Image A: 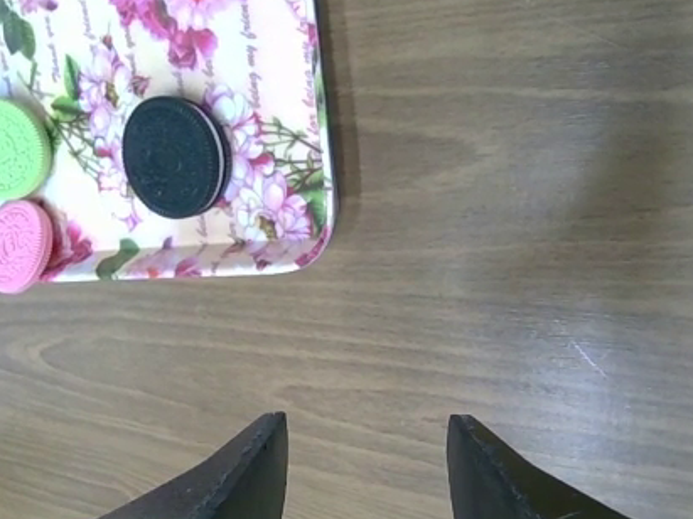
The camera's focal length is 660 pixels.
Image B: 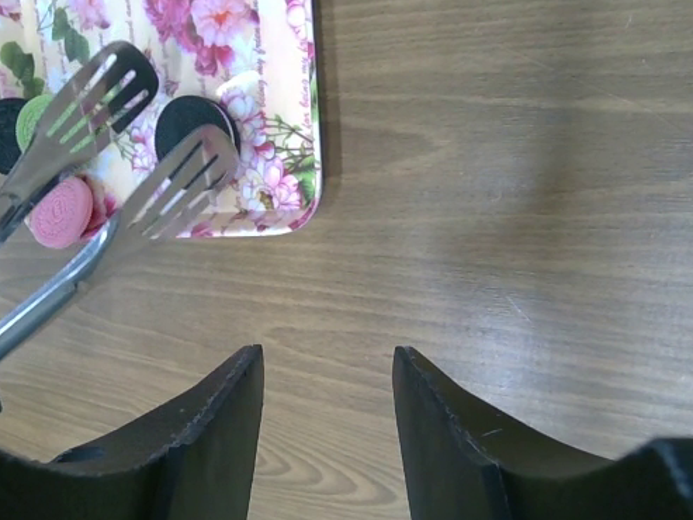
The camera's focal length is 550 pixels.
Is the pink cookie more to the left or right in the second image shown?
left
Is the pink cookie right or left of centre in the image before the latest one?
left
